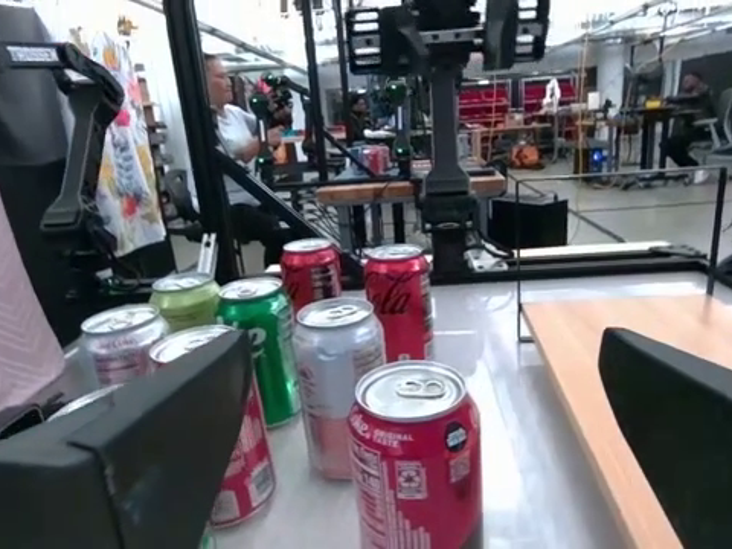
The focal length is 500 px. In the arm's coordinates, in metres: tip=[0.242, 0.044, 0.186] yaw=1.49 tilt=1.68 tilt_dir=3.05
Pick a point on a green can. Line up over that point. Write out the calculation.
Green can: pixel (255, 304)
Spot straight below the gripper: below the image
Gap right in the image ≈ -0.124 m
Gap up in the image ≈ 0.282 m
Image right, in the arm's axes = (cos(yaw), sin(yaw)) = (cos(1.49), sin(1.49)) = (0.081, 0.997)
Image up, in the arm's axes = (-sin(yaw), cos(yaw)) = (-0.997, 0.081)
Move = gap right · image right + gap up · image up = -0.124 · (0.081, 0.997) + 0.282 · (-0.997, 0.081) = (-0.291, -0.101) m
Target = tip + move = (0.242, 0.044) + (-0.291, -0.101) = (-0.049, -0.057) m
Length of the move = √((-0.291)² + (-0.101)²) = 0.308 m
Lined up before moving (within 0.02 m)? 0.308 ≥ 0.02, so no
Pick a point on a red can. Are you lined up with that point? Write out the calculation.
Red can: pixel (397, 267)
Spot straight below the gripper: below the image
Gap right in the image ≈ -0.006 m
Gap up in the image ≈ 0.362 m
Image right, in the arm's axes = (cos(yaw), sin(yaw)) = (cos(1.49), sin(1.49)) = (0.081, 0.997)
Image up, in the arm's axes = (-sin(yaw), cos(yaw)) = (-0.997, 0.081)
Move = gap right · image right + gap up · image up = -0.006 · (0.081, 0.997) + 0.362 · (-0.997, 0.081) = (-0.361, 0.023) m
Target = tip + move = (0.242, 0.044) + (-0.361, 0.023) = (-0.119, 0.067) m
Length of the move = √((-0.361)² + 0.023²) = 0.362 m
Lined up (within 0.02 m)? 0.362 ≥ 0.02, so no
